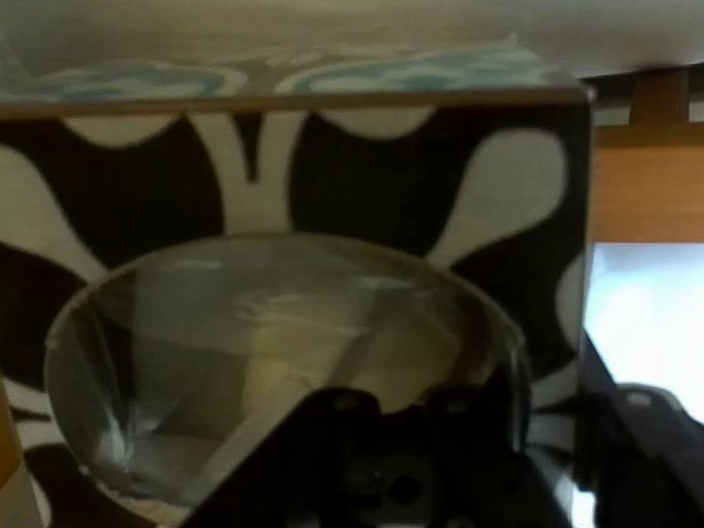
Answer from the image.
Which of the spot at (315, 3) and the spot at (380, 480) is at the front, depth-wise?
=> the spot at (380, 480)
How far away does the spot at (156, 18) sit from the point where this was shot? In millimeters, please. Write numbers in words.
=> five hundred seventy-four millimetres
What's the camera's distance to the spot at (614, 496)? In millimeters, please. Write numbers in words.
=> one hundred twenty-three millimetres
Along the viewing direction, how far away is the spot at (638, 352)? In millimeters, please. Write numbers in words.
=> five hundred twenty-eight millimetres
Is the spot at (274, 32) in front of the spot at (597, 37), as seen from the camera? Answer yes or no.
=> no
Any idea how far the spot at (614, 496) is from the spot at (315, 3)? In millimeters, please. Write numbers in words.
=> four hundred fifty-eight millimetres
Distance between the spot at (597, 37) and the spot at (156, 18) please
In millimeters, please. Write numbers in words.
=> three hundred twenty-four millimetres
